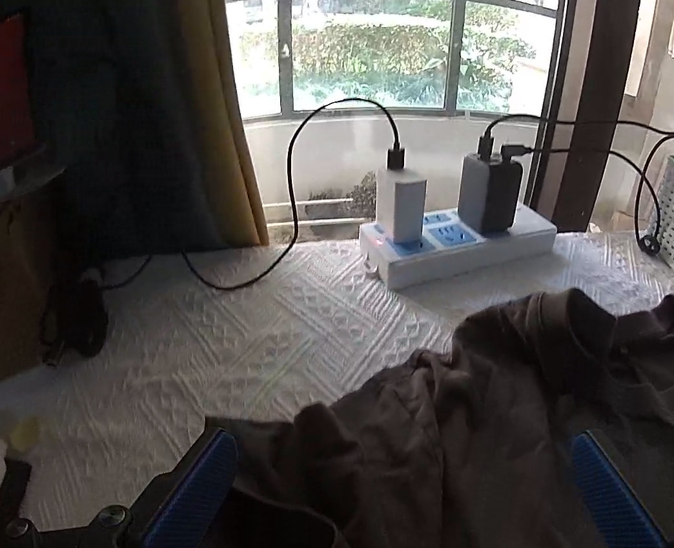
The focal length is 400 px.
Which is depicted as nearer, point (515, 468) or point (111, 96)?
point (515, 468)

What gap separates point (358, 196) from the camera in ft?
5.542

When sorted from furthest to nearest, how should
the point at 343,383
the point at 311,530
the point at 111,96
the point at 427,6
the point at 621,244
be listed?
1. the point at 427,6
2. the point at 621,244
3. the point at 111,96
4. the point at 343,383
5. the point at 311,530

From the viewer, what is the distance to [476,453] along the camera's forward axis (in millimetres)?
187

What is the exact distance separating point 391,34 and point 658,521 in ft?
6.224

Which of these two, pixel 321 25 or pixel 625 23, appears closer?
pixel 625 23

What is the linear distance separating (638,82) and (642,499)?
7.575ft

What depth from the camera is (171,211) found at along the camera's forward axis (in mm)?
347

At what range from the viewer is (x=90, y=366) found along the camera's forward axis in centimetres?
25.8

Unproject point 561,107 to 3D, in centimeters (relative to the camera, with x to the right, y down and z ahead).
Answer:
(24.7, -20.1, 37.5)

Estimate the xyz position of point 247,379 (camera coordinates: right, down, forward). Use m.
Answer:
(-0.060, 0.067, 0.250)

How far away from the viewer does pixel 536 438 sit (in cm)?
19.0

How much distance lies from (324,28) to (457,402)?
1763 millimetres

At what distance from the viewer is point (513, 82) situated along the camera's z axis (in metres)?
1.680

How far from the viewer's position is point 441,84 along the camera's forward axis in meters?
1.706

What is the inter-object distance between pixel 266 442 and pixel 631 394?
23.5cm

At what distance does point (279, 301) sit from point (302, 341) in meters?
0.049

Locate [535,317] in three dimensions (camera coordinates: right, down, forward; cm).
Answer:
(13.1, 2.7, 23.8)

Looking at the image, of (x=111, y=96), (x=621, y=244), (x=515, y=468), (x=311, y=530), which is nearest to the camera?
(x=311, y=530)

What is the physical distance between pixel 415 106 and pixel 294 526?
190.0cm

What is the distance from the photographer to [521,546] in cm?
14.1

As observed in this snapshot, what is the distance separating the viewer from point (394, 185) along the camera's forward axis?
306mm

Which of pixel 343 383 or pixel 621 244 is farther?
pixel 621 244
